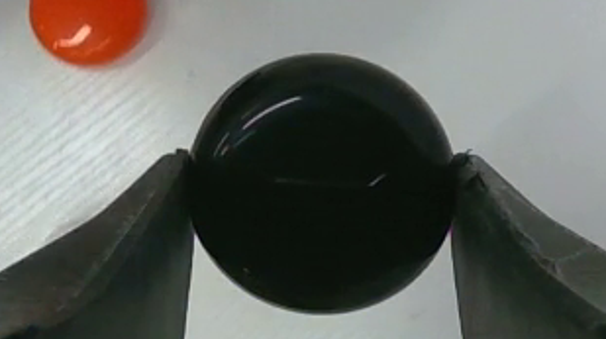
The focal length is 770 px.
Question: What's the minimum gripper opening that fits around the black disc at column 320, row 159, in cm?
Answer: approx. 4.6 centimeters

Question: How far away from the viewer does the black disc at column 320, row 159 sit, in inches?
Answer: approx. 5.2 inches

